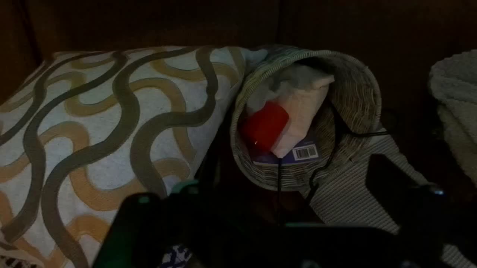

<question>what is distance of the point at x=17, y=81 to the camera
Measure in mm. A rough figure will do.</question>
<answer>around 606 mm</answer>
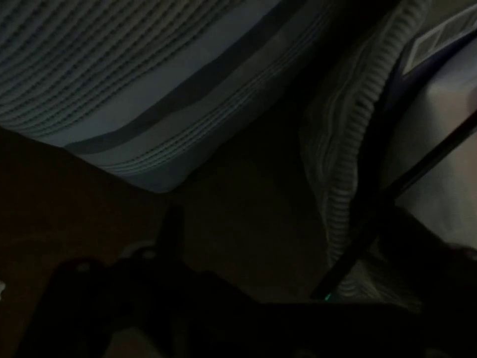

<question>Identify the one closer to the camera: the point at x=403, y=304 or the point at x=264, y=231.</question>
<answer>the point at x=403, y=304</answer>
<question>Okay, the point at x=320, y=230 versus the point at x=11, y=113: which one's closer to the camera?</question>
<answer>the point at x=11, y=113</answer>
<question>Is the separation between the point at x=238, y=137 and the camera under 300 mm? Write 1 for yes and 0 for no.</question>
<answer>0</answer>
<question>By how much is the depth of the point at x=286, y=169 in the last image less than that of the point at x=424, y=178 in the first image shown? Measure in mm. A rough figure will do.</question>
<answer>263 mm</answer>
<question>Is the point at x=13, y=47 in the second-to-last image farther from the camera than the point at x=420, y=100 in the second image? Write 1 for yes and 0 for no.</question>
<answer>1</answer>
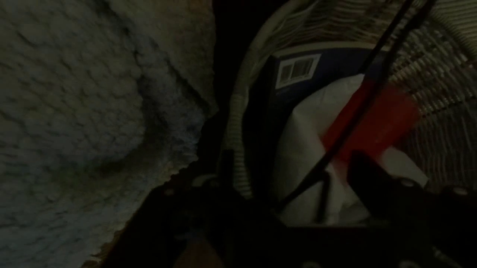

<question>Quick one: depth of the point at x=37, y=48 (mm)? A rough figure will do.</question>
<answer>around 146 mm</answer>
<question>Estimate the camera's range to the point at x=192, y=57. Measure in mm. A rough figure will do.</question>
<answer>around 303 mm</answer>
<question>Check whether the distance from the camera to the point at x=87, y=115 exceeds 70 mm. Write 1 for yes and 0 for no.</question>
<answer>1</answer>
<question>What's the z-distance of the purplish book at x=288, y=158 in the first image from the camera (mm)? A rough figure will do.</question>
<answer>around 595 mm</answer>
